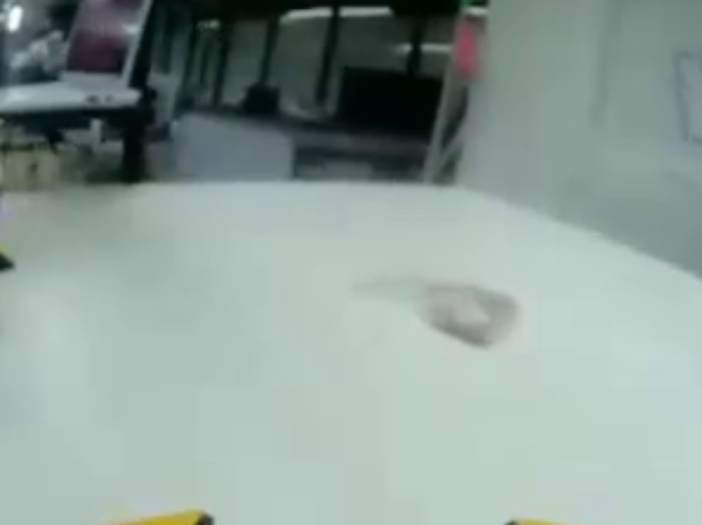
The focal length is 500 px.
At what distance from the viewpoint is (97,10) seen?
0.634 m

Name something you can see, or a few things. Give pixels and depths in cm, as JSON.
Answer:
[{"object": "bag", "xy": [465, 311], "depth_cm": 42.2}, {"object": "monitor", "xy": [123, 3], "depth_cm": 56.6}]

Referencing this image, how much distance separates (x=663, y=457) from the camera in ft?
0.811

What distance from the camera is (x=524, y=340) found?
1.267 ft

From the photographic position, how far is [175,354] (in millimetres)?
275

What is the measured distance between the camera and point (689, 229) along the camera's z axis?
7.038ft

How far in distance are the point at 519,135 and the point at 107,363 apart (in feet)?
9.661

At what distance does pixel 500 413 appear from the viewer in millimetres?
275

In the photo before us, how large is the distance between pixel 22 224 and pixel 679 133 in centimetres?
279.8

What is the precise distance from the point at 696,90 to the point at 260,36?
12.526ft

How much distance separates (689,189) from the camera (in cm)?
215.0

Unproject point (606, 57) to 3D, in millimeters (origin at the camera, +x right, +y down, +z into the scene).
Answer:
(1460, -1193, 2427)

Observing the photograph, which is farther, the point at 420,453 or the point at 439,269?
the point at 439,269

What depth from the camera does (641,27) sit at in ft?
7.419

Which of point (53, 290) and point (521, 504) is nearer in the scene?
point (521, 504)

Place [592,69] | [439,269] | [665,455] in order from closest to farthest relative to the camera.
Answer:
[665,455] < [439,269] < [592,69]

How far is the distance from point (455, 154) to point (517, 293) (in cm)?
274.3

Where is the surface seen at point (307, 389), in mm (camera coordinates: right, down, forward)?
(-24, 70, 267)
